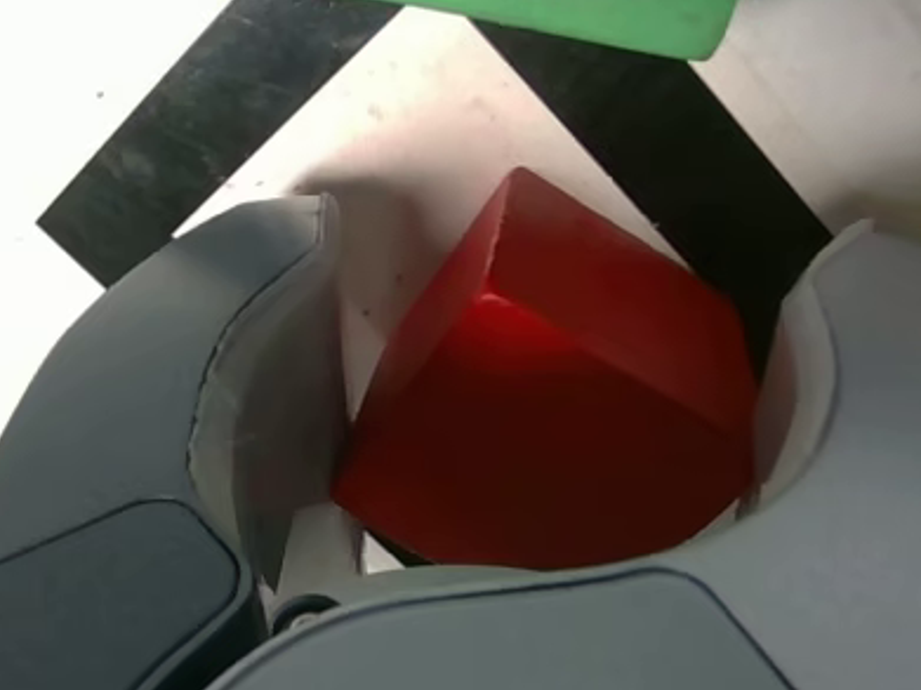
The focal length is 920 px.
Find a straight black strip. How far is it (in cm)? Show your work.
Location: (288, 31)
Opposite edges: (174, 64), (257, 148)
Size in the image = sqrt((257 - 174)^2 + (148 - 64)^2) = 118 px
Physical size: about 1.8 cm
Depth = focal length * physical size / size in the image = 920 * 1.8 / 118 = 14.0 cm
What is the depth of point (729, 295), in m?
0.139
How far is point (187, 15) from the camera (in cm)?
13.9
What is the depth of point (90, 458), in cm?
8.0
